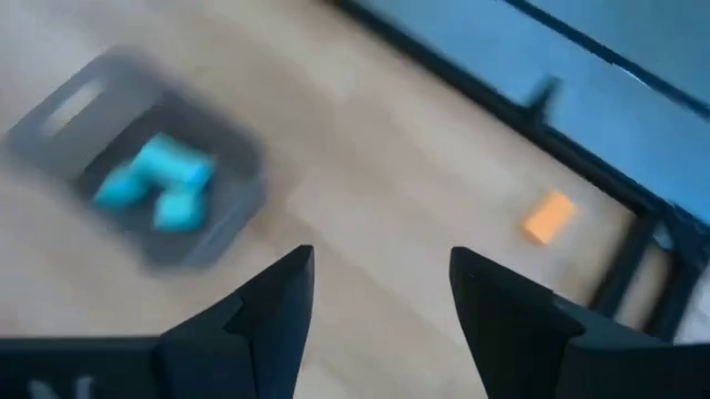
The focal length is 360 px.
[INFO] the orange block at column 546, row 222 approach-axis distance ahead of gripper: 25 cm
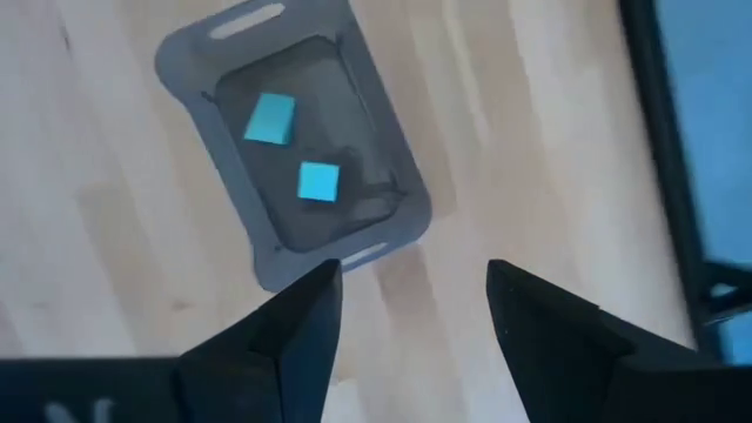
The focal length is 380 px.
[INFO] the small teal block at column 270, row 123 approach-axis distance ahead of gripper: 22 cm
